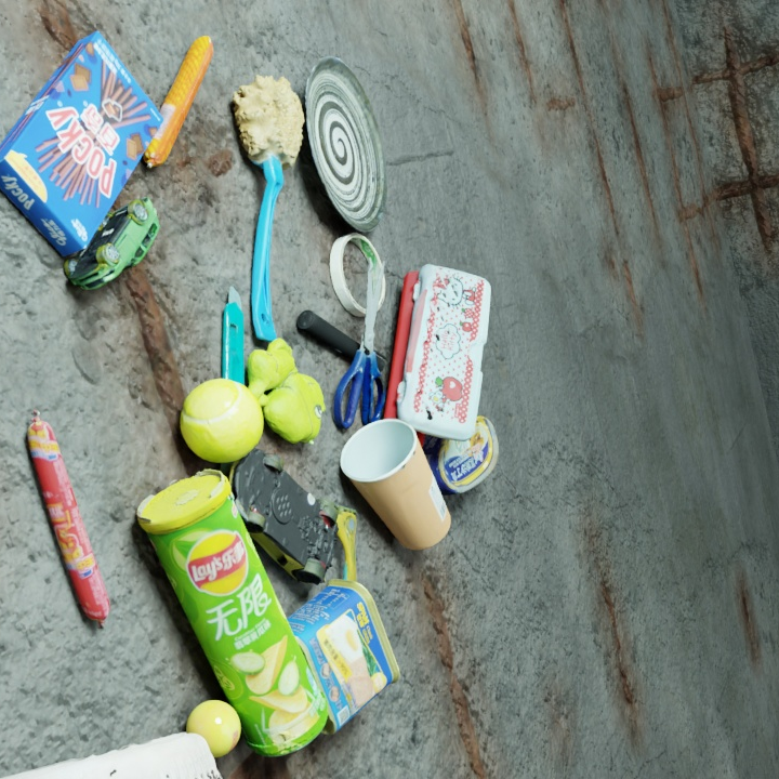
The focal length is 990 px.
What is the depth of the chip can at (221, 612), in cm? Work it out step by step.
Edge pixels: (172, 482), (302, 748)
Real span across the line of sight ≈ 22.3 cm
Span in pixels = √((302 - 172)² + (748 - 482)²) = 296 px
Distance = focal length × real span / span in pixels = 990 × 22.3 / 296 = 74.6 cm
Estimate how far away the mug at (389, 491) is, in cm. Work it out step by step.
Edge pixels: (357, 430), (444, 538)
Real span across the line of sight ≈ 13.6 cm
Span in pixels = √((444 - 357)² + (538 - 430)²) = 139 px
Distance = focal length × real span / span in pixels = 990 × 13.6 / 139 = 96.9 cm
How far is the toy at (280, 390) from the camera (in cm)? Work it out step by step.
Edge pixels: (262, 348), (308, 443)
Real span across the line of sight ≈ 9.3 cm
Span in pixels = √((308 - 262)² + (443 - 348)²) = 106 px
Distance = focal length × real span / span in pixels = 990 × 9.3 / 106 = 86.9 cm
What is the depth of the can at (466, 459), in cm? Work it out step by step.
Edge pixels: (431, 470), (498, 443)
Real span across the line of sight ≈ 7.9 cm
Span in pixels = √((498 - 431)² + (470 - 443)²) = 72 px
Distance = focal length × real span / span in pixels = 990 × 7.9 / 72 = 108.6 cm
